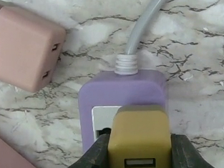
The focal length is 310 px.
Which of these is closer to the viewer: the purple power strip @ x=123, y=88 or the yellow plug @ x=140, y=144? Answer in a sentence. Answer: Between the purple power strip @ x=123, y=88 and the yellow plug @ x=140, y=144, the lens is nearest to the yellow plug.
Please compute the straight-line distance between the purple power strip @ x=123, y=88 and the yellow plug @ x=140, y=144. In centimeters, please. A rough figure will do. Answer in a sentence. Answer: The purple power strip @ x=123, y=88 and the yellow plug @ x=140, y=144 sit about 5 centimeters from each other.
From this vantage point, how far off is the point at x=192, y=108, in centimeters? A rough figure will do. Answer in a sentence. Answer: From the lens, the point at x=192, y=108 is about 19 centimeters away.
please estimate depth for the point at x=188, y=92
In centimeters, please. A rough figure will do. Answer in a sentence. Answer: The depth of the point at x=188, y=92 is 19 centimeters.
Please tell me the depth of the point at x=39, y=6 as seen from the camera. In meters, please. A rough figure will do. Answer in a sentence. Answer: The range from the camera to the point at x=39, y=6 is 0.20 meters.
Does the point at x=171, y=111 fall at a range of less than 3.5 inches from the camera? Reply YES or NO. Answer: NO.
